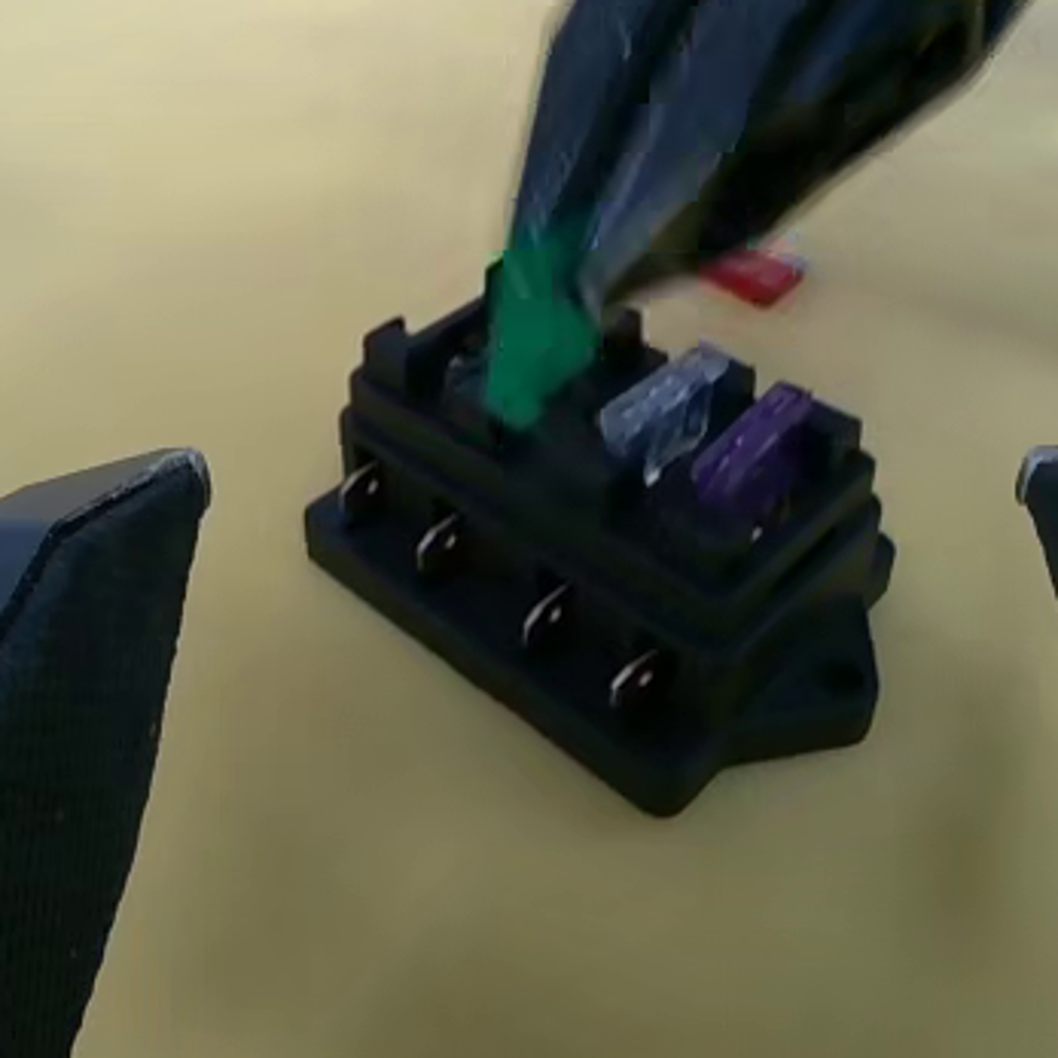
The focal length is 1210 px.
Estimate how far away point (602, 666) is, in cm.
14.6
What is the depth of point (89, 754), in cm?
7.5
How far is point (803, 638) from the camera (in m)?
0.143
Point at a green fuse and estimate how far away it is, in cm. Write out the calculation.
Location: (529, 330)
Edges: (486, 330), (599, 330)
Apparent size = 599 - 486 = 113 px
True size ≈ 1.3 cm
Distance = focal length × true size / apparent size = 1210 × 1.3 / 113 = 13.9 cm
